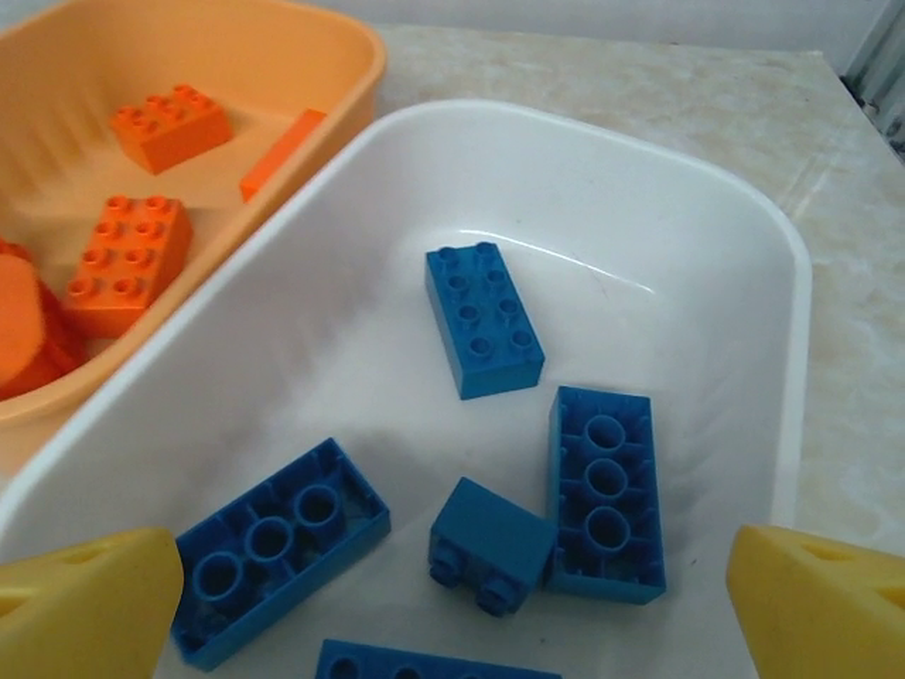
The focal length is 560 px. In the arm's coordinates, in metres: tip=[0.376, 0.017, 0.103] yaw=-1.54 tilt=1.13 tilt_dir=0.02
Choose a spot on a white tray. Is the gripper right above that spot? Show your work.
White tray: pixel (624, 212)
Spot straight below the gripper: (444, 657)
Error right in the picture ≈ 0.074 m
Error up in the picture ≈ 0.159 m
Picture right, in the arm's axes = (cos(yaw), sin(yaw)) = (cos(-1.54), sin(-1.54)) = (0.031, -1.000)
Picture up, in the arm's axes = (-sin(yaw), cos(yaw)) = (1.000, 0.031)
Move = error right × picture right + error up × picture up = 0.074 × (0.031, -1.000) + 0.159 × (1.000, 0.031) = (0.161, -0.069) m
New position = tip + move = (0.376, 0.017) + (0.161, -0.069) = (0.537, -0.052) m
Distance to move = √(0.161² + (-0.069)²) = 0.175 m
Lined up (within 0.02 m)? 0.175 ≥ 0.02, so no
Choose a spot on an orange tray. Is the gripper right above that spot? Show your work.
Orange tray: pixel (270, 57)
Spot straight below the gripper: (444, 657)
Error right in the picture ≈ -0.094 m
Error up in the picture ≈ 0.269 m
Picture right, in the arm's axes = (cos(yaw), sin(yaw)) = (cos(-1.54), sin(-1.54)) = (0.031, -1.000)
Picture up, in the arm's axes = (-sin(yaw), cos(yaw)) = (1.000, 0.031)
Move = error right × picture right + error up × picture up = -0.094 × (0.031, -1.000) + 0.269 × (1.000, 0.031) = (0.266, 0.102) m
New position = tip + move = (0.376, 0.017) + (0.266, 0.102) = (0.642, 0.119) m
Distance to move = √(0.266² + 0.102²) = 0.285 m
Lined up (within 0.02 m)? 0.285 ≥ 0.02, so no
